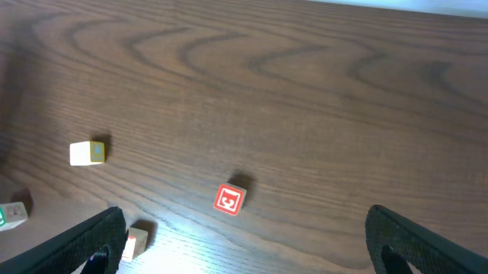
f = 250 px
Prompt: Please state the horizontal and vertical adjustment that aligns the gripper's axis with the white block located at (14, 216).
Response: left by 32.5 centimetres, down by 17.9 centimetres

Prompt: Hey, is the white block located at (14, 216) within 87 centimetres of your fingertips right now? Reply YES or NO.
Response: YES

